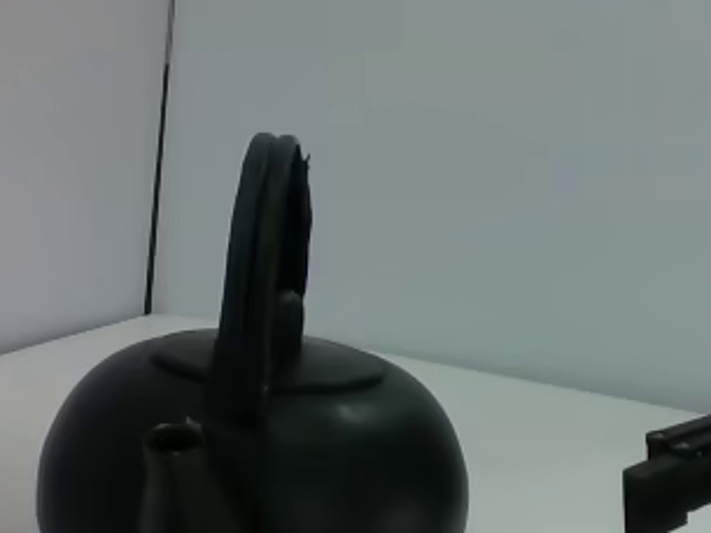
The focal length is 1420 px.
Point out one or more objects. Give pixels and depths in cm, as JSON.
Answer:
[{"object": "teapot", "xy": [255, 499], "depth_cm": 39.0}]

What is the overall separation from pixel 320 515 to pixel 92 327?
49.4 centimetres

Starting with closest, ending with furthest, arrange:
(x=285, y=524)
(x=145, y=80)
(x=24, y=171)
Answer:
(x=285, y=524)
(x=24, y=171)
(x=145, y=80)

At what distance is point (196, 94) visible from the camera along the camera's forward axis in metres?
0.892

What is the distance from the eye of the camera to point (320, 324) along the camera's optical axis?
892 millimetres

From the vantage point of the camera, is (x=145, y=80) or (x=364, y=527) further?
(x=145, y=80)

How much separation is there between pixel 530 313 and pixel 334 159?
15.2cm

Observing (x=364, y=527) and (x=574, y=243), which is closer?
(x=364, y=527)

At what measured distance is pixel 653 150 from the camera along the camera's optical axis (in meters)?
0.801

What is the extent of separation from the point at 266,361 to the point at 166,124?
51.7 cm

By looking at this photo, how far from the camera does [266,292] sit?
1.317 feet

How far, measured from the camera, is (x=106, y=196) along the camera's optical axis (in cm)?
85.5

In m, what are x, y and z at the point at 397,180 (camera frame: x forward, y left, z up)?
(0.857, -0.025, 0.052)

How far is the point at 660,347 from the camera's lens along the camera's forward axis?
81.8 cm

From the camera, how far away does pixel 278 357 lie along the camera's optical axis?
0.419m

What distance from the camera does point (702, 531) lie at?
1.953 ft

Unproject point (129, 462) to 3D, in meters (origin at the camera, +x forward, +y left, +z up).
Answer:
(0.403, 0.064, -0.056)

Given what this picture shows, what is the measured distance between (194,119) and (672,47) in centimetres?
29.7
